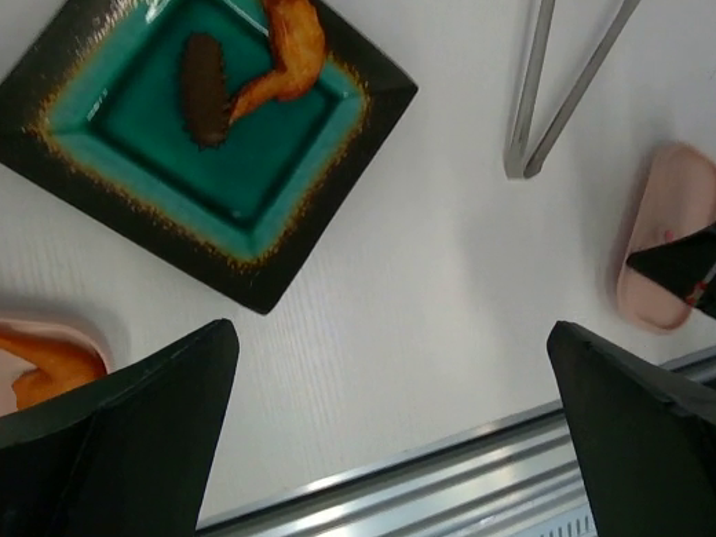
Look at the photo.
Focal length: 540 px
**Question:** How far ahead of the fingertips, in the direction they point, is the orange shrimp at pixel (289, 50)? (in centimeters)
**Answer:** 26.1

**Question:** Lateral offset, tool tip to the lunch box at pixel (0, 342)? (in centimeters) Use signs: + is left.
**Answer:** 24.0

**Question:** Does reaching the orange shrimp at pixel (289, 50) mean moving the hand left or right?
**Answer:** left

